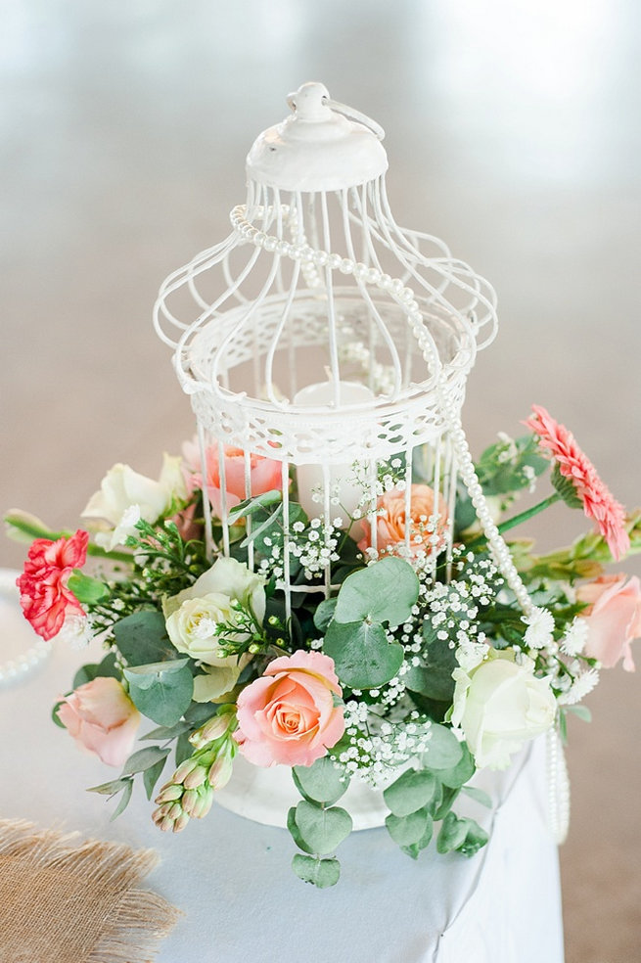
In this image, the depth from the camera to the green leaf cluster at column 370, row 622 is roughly 72.9 cm.
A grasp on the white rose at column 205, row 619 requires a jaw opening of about 5.1 cm.
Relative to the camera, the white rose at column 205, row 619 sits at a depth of 73.5 cm.
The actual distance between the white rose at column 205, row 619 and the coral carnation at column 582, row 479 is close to 21.7 cm.
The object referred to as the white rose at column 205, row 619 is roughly 7.5 cm long.
